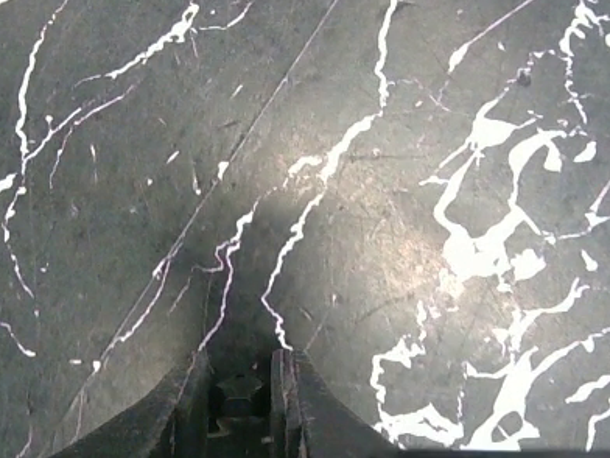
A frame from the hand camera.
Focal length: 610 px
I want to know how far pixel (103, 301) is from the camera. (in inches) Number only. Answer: 6.0
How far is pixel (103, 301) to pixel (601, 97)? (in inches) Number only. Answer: 5.2
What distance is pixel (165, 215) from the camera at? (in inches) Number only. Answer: 6.0
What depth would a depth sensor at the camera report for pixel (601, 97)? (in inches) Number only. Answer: 6.1
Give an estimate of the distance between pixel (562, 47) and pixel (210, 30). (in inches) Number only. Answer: 3.4
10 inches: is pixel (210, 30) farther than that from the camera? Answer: No.
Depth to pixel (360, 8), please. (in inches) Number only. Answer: 6.1
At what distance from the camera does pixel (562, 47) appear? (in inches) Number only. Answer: 6.1
